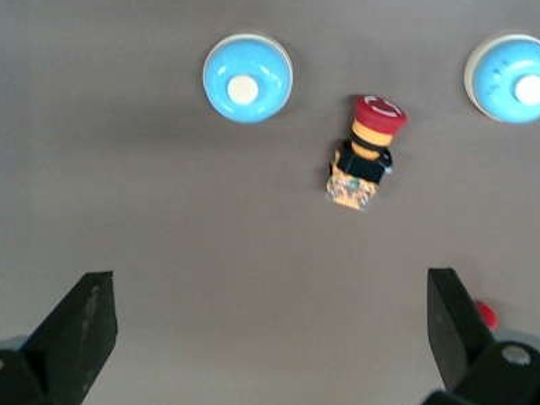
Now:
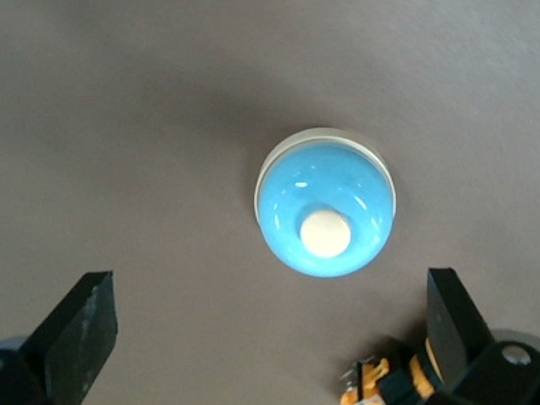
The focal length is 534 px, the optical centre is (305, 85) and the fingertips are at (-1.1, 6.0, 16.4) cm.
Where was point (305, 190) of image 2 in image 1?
[224, 72]
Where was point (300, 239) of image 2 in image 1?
[233, 99]
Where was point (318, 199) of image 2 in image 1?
[232, 73]
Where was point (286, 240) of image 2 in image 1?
[227, 104]
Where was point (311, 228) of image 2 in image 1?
[234, 90]
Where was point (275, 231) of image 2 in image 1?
[217, 101]
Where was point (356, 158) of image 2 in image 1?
[247, 42]
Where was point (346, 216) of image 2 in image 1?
[250, 75]
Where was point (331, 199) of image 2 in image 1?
[238, 70]
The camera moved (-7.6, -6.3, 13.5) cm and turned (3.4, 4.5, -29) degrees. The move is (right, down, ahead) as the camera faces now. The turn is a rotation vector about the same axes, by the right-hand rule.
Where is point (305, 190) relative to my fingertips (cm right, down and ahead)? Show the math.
Match in image 1: (224, 72)
Lens distortion: small
With the camera's turn undone = (224, 72) rotated by (-3.4, -4.5, 29) degrees = (191, 54)
Parallax in y = 54 - 190 = -136 px
Pixels from centre = 54 - 85 = -31 px
Depth = (focal length * move down - pixels from centre * move ahead) / parallax = (534 * (-6.3) - (-31) * 13.5) / (-136) = (-3364.2 - (-418.5)) / (-136) = -2945.7 / (-136) = 21.7 cm
Right of the camera = (x - centre x) * depth / focal length = (305 - 305) * 21.7 / 534 = 0.0 cm
Down from the camera = (y - centre y) * depth / focal length = (190 - 85) * 21.7 / 534 = 4.3 cm
Offset = (right, down, depth) - fingertips = (0.0, 4.3, 21.7) - (-1.1, 6.0, 16.4) = (1.1, -1.7, 5.3) cm
Between the fingers? no
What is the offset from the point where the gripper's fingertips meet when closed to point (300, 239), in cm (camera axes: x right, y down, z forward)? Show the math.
Match in image 1: (233, 99)
Lens distortion: small
With the camera's turn undone = (233, 99) rotated by (-3.4, -4.5, 29) degrees = (186, 82)
Parallax in y = 82 - 239 = -157 px
Pixels from centre = 82 - 85 = -3 px
Depth = (focal length * move down - pixels from centre * move ahead) / parallax = (534 * (-6.3) - (-3) * 13.5) / (-157) = (-3364.2 - (-40.5)) / (-157) = -3323.7 / (-157) = 21.2 cm
Right of the camera = (x - centre x) * depth / focal length = (300 - 305) * 21.2 / 534 = -0.2 cm
Down from the camera = (y - centre y) * depth / focal length = (239 - 85) * 21.2 / 534 = 6.1 cm
Offset = (right, down, depth) - fingertips = (-0.2, 6.1, 21.2) - (-1.1, 6.0, 16.4) = (0.9, 0.1, 4.8) cm
Between the fingers? no
